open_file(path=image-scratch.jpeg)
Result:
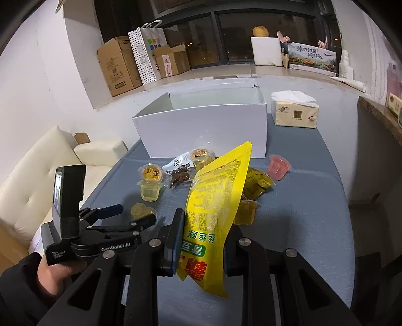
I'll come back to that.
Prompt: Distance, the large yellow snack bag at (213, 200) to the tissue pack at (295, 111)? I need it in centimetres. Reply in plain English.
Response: Around 39.3 centimeters.

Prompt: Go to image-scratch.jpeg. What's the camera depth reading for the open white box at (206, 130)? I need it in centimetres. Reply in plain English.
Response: 29.1 centimeters.

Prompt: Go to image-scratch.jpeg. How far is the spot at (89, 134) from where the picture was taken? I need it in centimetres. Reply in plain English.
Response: About 93.8 centimeters from the camera.

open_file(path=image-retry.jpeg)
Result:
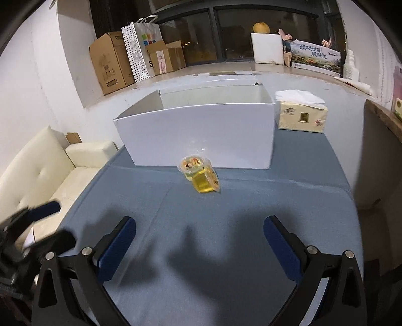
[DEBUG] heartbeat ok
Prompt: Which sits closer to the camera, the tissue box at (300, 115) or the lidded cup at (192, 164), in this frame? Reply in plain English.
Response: The lidded cup is in front.

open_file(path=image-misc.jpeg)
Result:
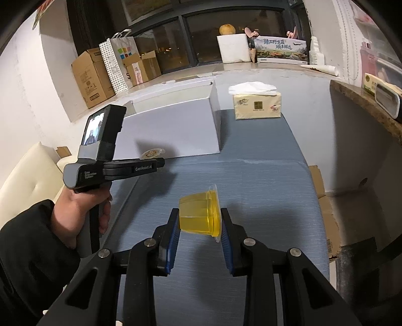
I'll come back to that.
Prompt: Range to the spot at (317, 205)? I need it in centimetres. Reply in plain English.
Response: I'd say 17.7 centimeters.

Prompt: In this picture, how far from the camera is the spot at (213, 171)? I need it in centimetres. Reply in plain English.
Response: 27.8 centimeters or so.

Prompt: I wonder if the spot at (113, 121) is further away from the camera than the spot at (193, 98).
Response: no

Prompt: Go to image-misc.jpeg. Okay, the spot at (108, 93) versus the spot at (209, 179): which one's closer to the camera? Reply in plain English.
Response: The spot at (209, 179), by the look of it.

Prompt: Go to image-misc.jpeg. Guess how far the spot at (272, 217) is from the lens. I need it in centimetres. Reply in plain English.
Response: Depth: 18.7 centimeters.

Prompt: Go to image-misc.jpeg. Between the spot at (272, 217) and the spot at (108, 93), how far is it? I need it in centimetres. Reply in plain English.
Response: My estimate is 104.2 centimeters.

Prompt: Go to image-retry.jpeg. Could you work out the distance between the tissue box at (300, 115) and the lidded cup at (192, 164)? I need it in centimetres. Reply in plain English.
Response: My estimate is 28.6 centimeters.

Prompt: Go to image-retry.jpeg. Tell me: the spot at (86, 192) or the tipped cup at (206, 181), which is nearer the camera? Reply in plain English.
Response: It looks like the tipped cup at (206, 181) is nearer.

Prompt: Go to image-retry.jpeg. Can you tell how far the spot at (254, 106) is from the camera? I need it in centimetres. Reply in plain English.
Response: Looks like 18.2 centimeters.

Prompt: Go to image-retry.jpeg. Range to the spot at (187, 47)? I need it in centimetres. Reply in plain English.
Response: That's 78.6 centimeters.

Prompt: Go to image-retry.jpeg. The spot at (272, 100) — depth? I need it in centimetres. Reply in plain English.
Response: I'd estimate 18.2 centimeters.

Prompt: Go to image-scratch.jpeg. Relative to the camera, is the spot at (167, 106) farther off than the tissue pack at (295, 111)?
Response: yes

